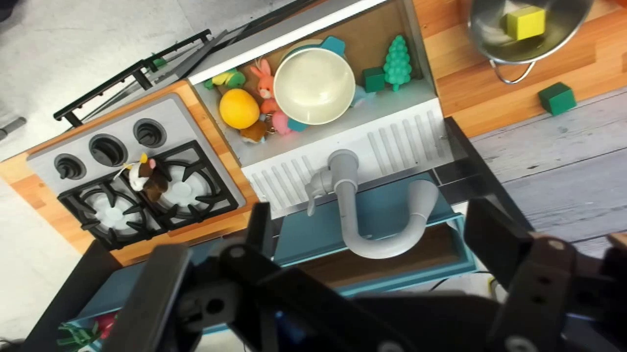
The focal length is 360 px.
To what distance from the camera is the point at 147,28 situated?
995mm

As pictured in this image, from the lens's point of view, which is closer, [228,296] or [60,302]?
[228,296]

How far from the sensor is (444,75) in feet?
1.707

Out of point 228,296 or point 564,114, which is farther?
point 564,114

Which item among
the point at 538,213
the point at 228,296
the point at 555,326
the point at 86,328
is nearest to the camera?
the point at 555,326

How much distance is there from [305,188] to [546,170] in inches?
13.76

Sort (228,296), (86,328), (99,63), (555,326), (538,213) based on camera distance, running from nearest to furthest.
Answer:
(555,326)
(228,296)
(538,213)
(86,328)
(99,63)

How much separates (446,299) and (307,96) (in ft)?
1.749

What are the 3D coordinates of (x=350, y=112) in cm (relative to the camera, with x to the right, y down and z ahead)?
(6.2, -10.9, 60.6)

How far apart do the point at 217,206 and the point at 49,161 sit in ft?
0.887

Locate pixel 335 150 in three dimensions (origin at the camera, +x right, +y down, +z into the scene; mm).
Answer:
(35, -42, 571)

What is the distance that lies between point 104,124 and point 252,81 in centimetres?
23.5

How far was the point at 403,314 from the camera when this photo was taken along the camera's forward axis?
88mm

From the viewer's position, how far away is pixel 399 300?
9.2 centimetres

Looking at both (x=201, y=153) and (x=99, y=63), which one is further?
(x=99, y=63)

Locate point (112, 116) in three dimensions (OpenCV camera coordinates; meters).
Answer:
(-0.302, -0.091, 0.539)

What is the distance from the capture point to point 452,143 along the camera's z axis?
54.5cm

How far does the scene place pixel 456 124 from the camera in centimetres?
53.1

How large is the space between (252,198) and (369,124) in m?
0.237

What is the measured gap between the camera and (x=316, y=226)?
58.7 cm

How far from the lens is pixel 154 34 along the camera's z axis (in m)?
1.005

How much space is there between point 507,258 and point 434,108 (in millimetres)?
455

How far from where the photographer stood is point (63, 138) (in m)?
0.558
